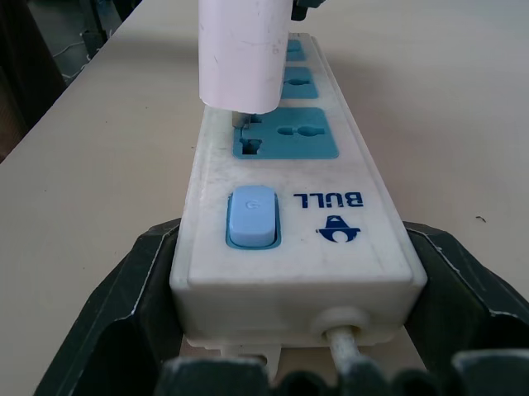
How wide must the gripper open to fit around the switch?
[A] 51mm
[B] 11mm
[C] 24mm
[D] 109mm
-> [B] 11mm
How far off is the switch from whoever took this picture?
[A] 213mm
[B] 74mm
[C] 150mm
[D] 106mm
-> [B] 74mm
What's the spatial distance between the switch and the blue socket?
[A] 172mm
[B] 45mm
[C] 88mm
-> [B] 45mm
What's the depth of the blue socket in this frame?
[A] 433mm
[B] 218mm
[C] 861mm
[D] 110mm
-> [D] 110mm
Give me the range from the camera to the power strip.
[A] 81mm
[B] 39mm
-> [A] 81mm
